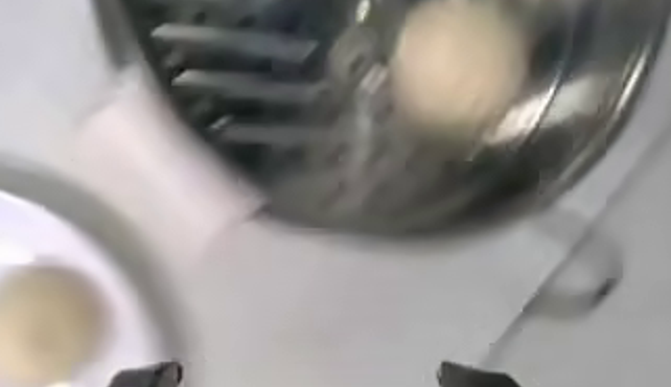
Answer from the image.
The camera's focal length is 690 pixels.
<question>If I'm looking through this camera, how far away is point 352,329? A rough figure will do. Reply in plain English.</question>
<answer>Somewhere near 52 centimeters.</answer>
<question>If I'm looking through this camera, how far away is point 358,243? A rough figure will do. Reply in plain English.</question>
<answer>Somewhere near 53 centimeters.</answer>
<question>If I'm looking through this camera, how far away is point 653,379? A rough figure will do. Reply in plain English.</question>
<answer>Somewhere near 51 centimeters.</answer>
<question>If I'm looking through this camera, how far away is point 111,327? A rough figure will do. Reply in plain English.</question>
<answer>Somewhere near 46 centimeters.</answer>
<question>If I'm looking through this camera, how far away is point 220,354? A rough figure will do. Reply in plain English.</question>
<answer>Somewhere near 49 centimeters.</answer>
